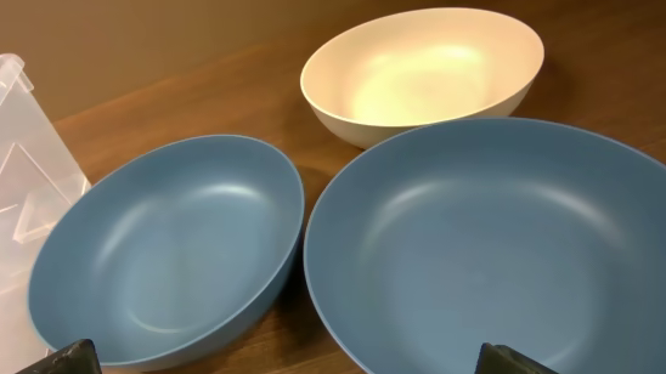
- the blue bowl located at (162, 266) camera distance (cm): 31
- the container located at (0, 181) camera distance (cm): 28
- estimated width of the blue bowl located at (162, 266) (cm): 19
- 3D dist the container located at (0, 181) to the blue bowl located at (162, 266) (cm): 13
